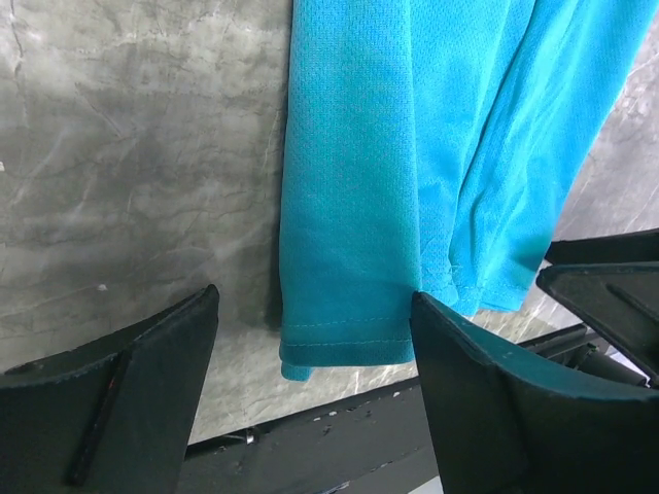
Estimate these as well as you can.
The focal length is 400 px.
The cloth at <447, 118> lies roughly 99mm from the fingertips.
